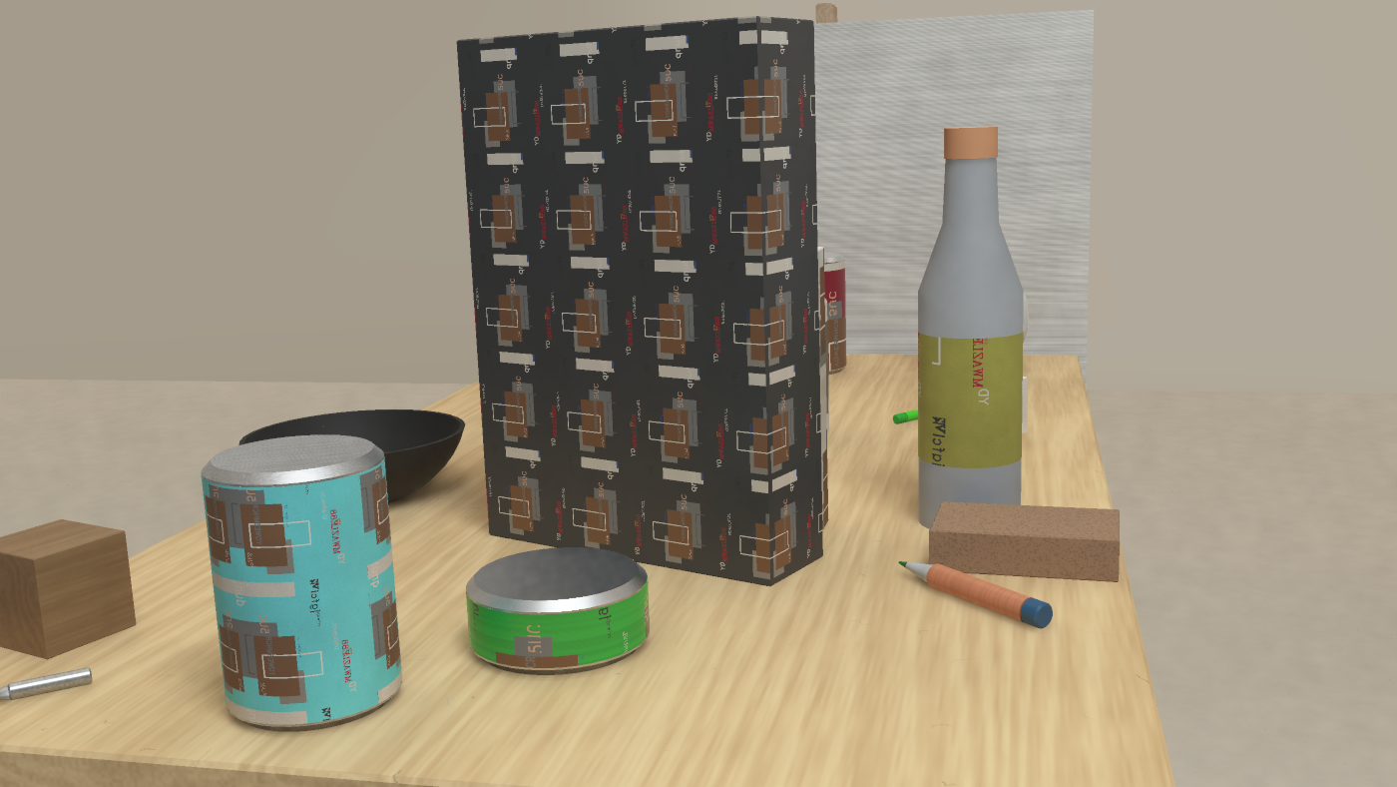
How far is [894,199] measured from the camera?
1421 millimetres

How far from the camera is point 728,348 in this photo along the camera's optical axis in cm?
71.1

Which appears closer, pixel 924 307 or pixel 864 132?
pixel 924 307

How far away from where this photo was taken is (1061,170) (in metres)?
1.379

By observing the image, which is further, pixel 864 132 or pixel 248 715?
pixel 864 132

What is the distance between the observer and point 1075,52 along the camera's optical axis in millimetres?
1354

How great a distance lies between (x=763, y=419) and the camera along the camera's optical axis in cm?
70.7

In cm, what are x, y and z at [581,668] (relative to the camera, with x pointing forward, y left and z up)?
(61.8, 5.2, -12.3)

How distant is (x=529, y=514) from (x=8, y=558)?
0.275 metres

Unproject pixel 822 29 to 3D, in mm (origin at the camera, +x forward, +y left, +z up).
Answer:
(1404, -126, 369)

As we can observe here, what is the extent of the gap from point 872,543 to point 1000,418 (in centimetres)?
10.2

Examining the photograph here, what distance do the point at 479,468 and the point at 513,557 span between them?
328 millimetres

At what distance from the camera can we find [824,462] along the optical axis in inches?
32.25

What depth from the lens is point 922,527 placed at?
0.817 m

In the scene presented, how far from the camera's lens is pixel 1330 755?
231.9 centimetres

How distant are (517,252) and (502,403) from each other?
0.091m

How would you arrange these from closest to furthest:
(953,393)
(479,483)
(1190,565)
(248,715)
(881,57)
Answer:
(248,715)
(953,393)
(479,483)
(881,57)
(1190,565)
